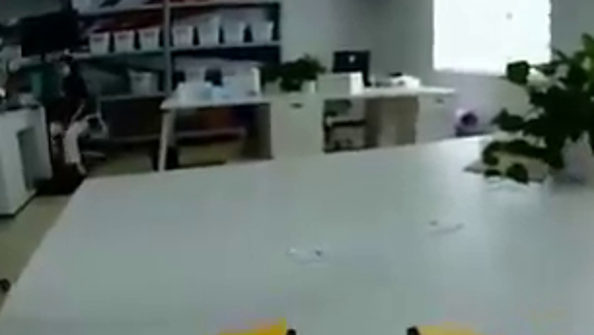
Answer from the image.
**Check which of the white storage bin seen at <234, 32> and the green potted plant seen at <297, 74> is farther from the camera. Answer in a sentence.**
The white storage bin lies farther out.

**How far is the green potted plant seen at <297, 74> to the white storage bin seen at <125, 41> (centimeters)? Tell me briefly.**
Looks like 313.2 cm.

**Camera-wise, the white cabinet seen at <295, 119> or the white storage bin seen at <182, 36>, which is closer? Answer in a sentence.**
That would be the white cabinet.

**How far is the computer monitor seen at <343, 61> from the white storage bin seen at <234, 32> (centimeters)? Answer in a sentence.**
I get 225.5 cm.

